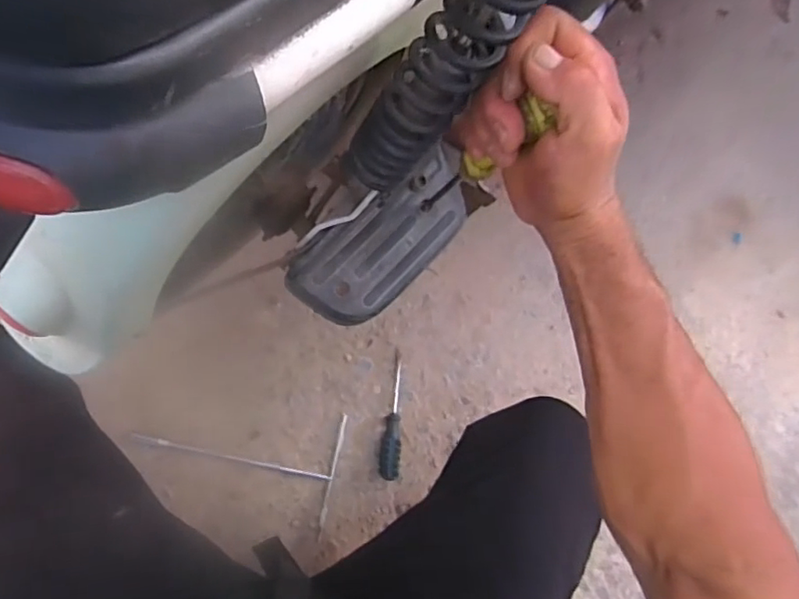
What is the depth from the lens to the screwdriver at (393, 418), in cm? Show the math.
Edge pixels: (398, 353), (387, 481)
Real size across the view ≈ 18.7 cm
Apparent size = √((398 − 387)² + (481 − 353)²) = 128 px
Focal length ≈ 560 px
Distance from the camera = focal length × real size ÷ apparent size = 560 × 18.7 ÷ 128 = 81.8 cm
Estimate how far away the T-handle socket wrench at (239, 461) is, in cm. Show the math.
Edge pixels: (131, 434), (322, 532)
Real size across the view ≈ 30.3 cm
Apparent size = √((322 − 131)² + (532 − 434)²) = 215 px
Distance from the camera = focal length × real size ÷ apparent size = 560 × 30.3 ÷ 215 = 78.9 cm
